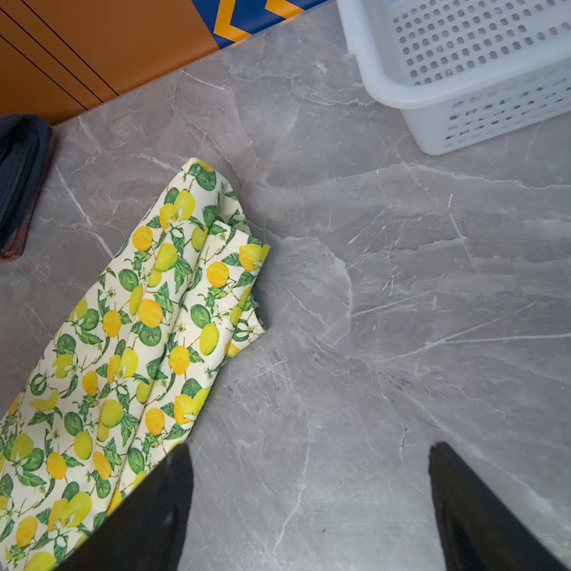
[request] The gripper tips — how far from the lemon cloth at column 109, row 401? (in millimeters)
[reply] 253 mm
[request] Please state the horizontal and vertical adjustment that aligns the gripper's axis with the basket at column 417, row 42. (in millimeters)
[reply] right by 111 mm, then up by 138 mm
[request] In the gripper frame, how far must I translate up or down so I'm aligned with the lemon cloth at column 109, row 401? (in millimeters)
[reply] down by 125 mm
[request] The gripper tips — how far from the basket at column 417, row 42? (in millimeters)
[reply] 366 mm
